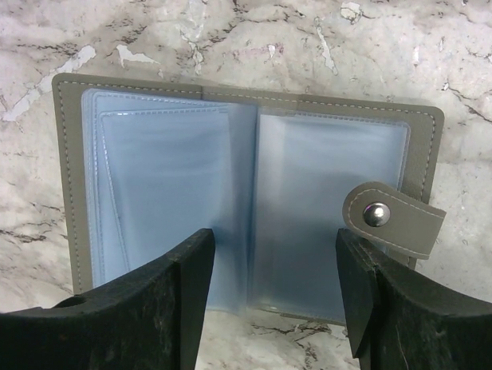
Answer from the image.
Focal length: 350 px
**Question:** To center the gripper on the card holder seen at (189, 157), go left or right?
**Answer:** left

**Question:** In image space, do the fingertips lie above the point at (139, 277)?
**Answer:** yes

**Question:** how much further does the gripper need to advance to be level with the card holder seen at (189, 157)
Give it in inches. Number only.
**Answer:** 1.2

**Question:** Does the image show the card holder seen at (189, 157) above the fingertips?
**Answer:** yes

